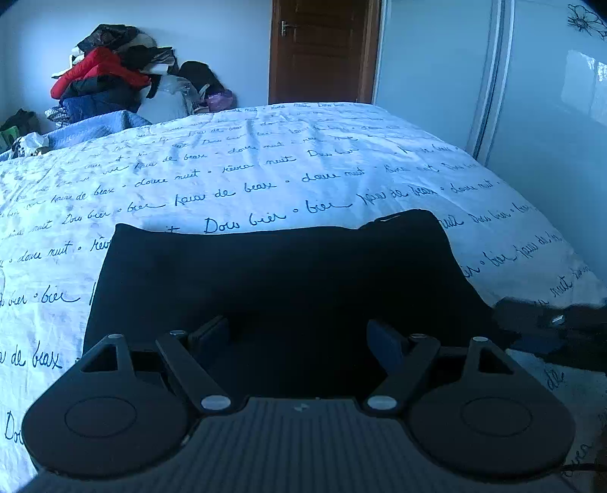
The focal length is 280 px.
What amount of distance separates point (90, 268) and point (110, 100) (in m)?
1.700

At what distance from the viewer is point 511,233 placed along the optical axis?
262mm

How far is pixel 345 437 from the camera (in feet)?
0.161

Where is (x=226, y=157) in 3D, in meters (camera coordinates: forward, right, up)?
(0.392, -0.108, 0.145)

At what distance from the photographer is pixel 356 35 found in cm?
189.9

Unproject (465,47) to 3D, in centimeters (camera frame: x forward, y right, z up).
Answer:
(62.4, 55.3, 69.0)

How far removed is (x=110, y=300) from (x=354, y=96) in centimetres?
266.1

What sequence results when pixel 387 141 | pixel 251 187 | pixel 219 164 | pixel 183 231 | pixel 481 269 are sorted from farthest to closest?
pixel 387 141
pixel 219 164
pixel 251 187
pixel 183 231
pixel 481 269

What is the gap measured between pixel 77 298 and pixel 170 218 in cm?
12.8

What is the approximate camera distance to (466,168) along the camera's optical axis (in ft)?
1.265

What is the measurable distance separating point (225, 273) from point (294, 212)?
0.118 m

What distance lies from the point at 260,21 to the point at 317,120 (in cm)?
203.7

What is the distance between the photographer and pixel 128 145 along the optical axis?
1.513 ft

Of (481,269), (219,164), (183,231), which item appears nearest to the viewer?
(481,269)

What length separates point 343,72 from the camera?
2.119 meters

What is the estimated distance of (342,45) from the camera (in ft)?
6.394

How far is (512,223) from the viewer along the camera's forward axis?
275 millimetres

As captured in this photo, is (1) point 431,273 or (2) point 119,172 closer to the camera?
(1) point 431,273

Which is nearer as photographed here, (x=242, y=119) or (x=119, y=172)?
(x=119, y=172)

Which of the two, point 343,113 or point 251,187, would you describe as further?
point 343,113

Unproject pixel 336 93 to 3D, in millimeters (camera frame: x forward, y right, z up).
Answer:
(2235, 332, 1457)

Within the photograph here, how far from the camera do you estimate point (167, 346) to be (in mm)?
84

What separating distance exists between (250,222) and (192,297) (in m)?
0.117
